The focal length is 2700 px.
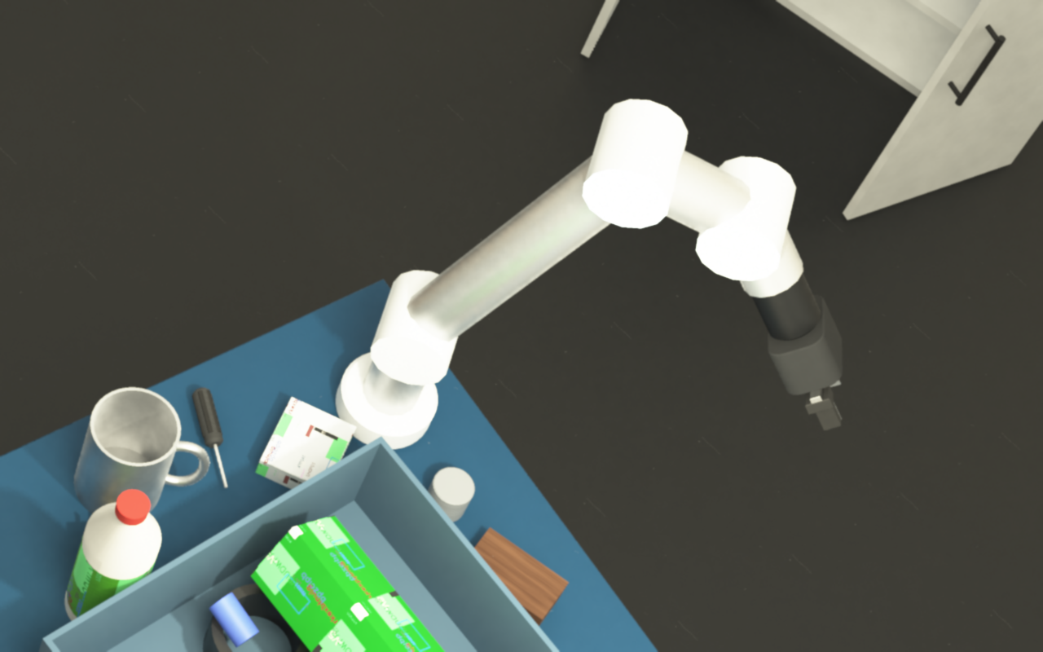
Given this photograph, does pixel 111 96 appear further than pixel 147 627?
Yes

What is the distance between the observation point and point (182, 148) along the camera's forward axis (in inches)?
151.56

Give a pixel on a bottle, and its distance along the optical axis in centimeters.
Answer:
[113,552], 244.4 centimeters

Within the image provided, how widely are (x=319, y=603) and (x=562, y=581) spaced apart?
0.288m

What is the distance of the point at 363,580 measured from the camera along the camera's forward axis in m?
2.530

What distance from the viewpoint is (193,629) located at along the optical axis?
2591 mm

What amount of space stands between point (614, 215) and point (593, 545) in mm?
1358

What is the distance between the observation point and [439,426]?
9.169 feet

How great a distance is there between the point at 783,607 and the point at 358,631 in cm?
132.7

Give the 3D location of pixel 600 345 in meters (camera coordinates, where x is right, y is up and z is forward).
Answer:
(0.114, -0.027, 3.867)

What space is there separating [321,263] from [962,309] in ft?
3.255

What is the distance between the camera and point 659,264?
13.038 feet

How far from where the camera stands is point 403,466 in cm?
261.5

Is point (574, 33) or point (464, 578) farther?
point (574, 33)

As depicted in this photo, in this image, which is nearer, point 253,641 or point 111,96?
point 253,641

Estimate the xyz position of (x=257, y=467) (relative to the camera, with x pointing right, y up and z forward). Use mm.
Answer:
(-263, -141, 2696)

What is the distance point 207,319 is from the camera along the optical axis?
3707 mm

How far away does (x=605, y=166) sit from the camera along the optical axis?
2.343 meters
